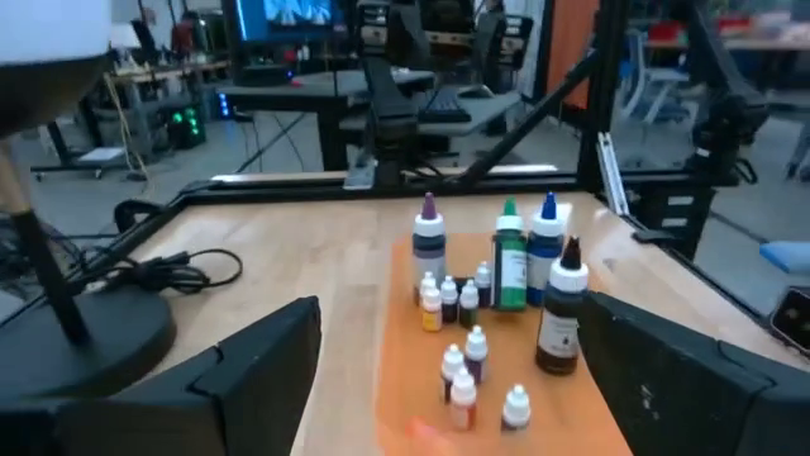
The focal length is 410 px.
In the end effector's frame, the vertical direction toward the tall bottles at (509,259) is down.
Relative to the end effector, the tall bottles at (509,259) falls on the right.
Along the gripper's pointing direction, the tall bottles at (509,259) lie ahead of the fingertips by 27.0 centimeters.
